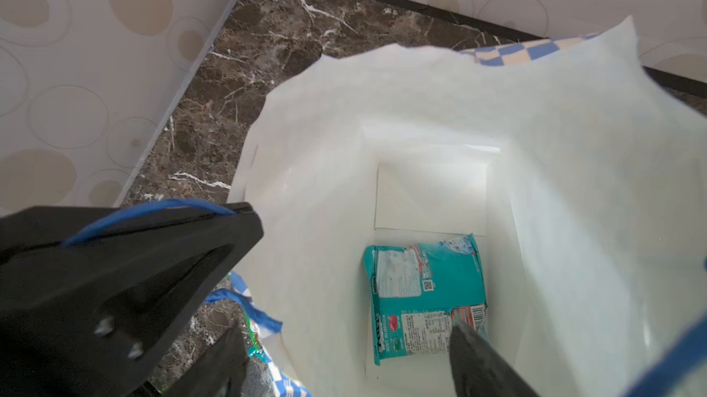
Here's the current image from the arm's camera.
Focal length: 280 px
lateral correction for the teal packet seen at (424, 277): Right.
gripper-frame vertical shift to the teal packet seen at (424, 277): Down by 17 centimetres.
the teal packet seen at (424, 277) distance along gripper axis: 20 centimetres.
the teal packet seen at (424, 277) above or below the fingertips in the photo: Above.
